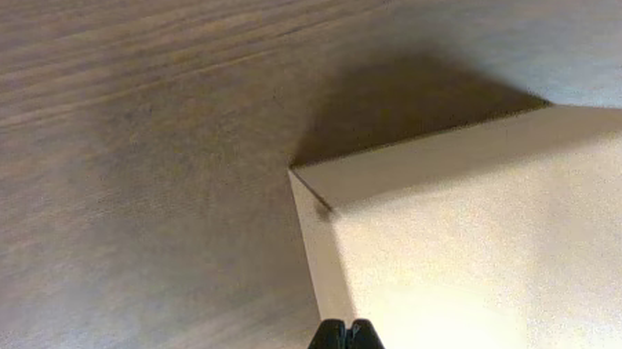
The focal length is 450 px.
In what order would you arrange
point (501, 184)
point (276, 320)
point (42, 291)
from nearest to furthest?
point (501, 184)
point (42, 291)
point (276, 320)

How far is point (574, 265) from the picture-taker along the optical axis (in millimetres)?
186

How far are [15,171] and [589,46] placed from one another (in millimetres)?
355

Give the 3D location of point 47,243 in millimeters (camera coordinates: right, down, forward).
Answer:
(-137, 36, 246)

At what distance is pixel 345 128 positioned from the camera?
10.54 inches

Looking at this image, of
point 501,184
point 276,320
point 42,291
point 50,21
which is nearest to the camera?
point 501,184

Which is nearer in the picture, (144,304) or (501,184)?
(501,184)

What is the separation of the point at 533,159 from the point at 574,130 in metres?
0.05

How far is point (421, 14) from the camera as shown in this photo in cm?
26.4

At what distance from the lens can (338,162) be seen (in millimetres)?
261

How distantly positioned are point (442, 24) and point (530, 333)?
182 millimetres

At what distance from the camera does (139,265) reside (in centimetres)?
25.9

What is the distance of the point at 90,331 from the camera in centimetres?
26.1

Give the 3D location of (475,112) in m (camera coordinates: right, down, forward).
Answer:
(0.107, -0.040, 0.284)

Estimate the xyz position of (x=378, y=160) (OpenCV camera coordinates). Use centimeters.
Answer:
(3.7, -0.7, 24.3)

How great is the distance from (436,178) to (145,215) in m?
0.16

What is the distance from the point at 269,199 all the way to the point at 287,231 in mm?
23

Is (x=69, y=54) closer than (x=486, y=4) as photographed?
Yes

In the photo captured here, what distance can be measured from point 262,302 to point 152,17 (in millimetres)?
172

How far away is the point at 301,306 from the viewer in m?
0.29

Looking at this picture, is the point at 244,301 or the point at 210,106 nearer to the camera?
the point at 210,106

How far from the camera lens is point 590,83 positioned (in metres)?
0.30

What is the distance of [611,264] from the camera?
0.622 ft
